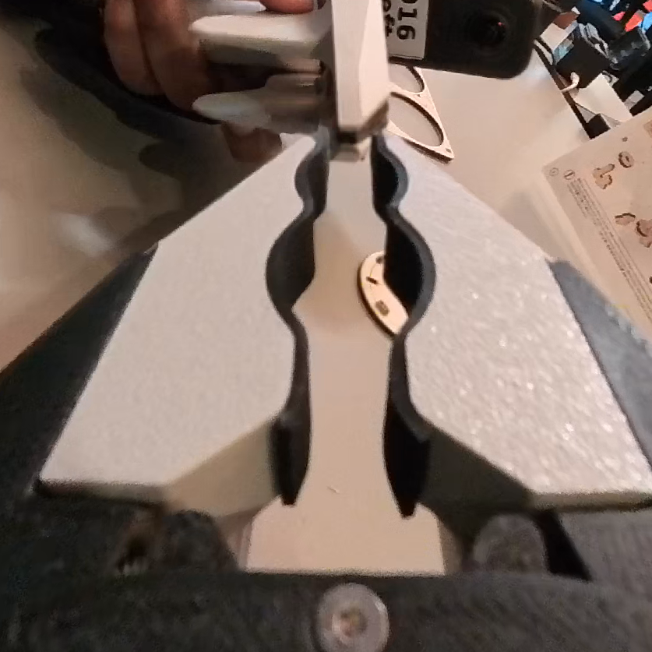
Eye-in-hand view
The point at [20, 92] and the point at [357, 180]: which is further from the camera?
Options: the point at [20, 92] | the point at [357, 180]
the point at [357, 180]

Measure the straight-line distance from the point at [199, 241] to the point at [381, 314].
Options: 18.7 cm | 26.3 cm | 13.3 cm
18.7 cm

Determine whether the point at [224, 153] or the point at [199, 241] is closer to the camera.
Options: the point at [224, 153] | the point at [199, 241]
the point at [199, 241]

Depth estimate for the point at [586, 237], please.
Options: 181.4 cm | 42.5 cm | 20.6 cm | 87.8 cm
42.5 cm

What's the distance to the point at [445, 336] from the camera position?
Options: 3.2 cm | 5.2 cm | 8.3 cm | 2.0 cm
8.3 cm

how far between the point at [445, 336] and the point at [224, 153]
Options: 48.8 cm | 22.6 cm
22.6 cm

